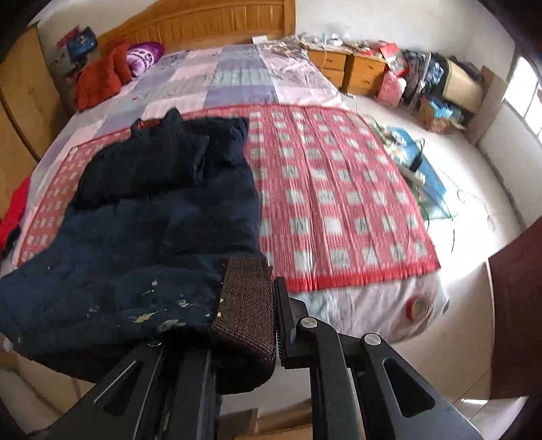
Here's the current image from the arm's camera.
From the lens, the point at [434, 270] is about 36.8 cm away.
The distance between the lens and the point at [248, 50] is 119.1 cm.
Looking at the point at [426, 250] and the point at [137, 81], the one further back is the point at [137, 81].
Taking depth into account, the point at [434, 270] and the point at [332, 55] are 184.2 cm apart.
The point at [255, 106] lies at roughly 68.6 cm from the camera.
